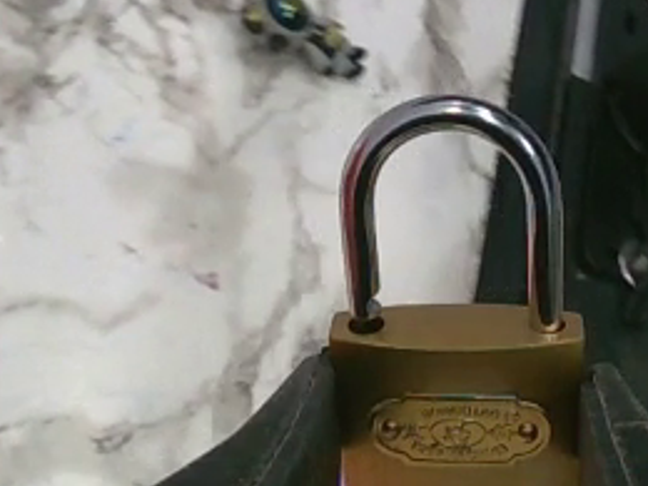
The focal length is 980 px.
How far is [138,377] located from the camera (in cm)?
35.8

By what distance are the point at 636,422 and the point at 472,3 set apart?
404mm

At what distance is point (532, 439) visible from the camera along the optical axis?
0.458 feet

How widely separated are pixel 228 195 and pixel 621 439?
30.4 cm

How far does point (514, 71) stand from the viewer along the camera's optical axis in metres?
0.482

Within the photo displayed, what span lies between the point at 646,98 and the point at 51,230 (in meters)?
0.277

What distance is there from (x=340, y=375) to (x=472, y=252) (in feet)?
0.965

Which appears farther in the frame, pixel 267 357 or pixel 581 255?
pixel 581 255

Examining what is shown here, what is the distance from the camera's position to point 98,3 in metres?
0.412

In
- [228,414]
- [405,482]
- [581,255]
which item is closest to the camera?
[405,482]

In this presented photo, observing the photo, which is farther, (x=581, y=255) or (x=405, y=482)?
(x=581, y=255)

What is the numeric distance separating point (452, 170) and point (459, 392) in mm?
311

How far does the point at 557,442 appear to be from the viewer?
0.140 m

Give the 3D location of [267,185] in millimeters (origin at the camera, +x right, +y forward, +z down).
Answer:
(-21, 406, -23)

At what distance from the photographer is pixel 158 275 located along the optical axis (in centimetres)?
37.5

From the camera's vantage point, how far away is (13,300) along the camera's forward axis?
354 millimetres

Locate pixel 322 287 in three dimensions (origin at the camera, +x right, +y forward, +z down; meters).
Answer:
(0.001, 0.396, 0.018)

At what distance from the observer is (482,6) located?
1.609 ft

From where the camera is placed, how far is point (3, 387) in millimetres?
342

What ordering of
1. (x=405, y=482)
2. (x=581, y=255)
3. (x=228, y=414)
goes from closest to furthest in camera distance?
1. (x=405, y=482)
2. (x=228, y=414)
3. (x=581, y=255)

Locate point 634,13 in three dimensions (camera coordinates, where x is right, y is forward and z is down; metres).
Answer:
(0.170, 0.519, -0.127)

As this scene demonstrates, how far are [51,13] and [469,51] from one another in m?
0.189
